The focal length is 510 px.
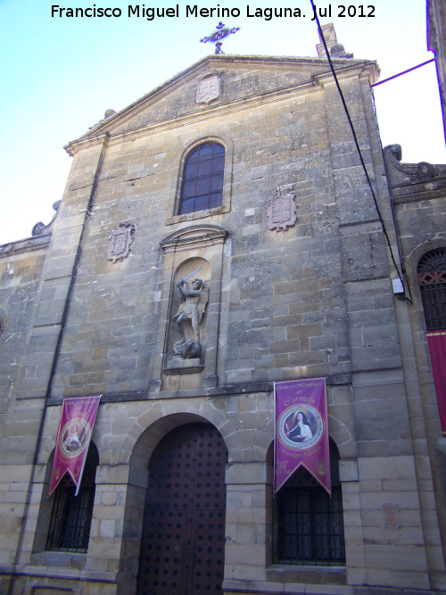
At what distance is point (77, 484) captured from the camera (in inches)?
414

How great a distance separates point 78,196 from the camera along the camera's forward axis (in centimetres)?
1498

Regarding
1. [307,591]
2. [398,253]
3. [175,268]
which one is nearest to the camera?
[307,591]

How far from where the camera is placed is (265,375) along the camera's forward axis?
10305 millimetres

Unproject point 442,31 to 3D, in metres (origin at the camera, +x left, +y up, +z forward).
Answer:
(-3.98, 4.81, 9.18)

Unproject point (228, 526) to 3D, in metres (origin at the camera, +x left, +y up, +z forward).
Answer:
(-0.11, -4.21, 9.33)

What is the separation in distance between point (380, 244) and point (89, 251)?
25.2 feet

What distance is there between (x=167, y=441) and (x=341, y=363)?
4.40m

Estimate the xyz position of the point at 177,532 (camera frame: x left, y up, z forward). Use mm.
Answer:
(944, -4819, 10430)

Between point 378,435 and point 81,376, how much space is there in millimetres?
6893

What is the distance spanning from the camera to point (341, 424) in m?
9.27

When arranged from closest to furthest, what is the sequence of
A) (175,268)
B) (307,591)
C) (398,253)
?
(307,591) < (398,253) < (175,268)

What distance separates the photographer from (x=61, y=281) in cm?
1355

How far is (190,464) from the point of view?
36.0 ft

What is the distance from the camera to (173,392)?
10.8m

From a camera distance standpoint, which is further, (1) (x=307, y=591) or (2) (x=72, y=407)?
(2) (x=72, y=407)

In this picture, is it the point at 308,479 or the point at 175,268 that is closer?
the point at 308,479

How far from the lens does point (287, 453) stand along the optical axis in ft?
30.6

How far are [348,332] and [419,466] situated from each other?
9.00ft

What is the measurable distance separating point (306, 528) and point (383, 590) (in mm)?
1887

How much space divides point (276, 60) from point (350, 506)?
464 inches

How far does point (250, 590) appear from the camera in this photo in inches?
341

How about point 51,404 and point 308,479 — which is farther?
point 51,404
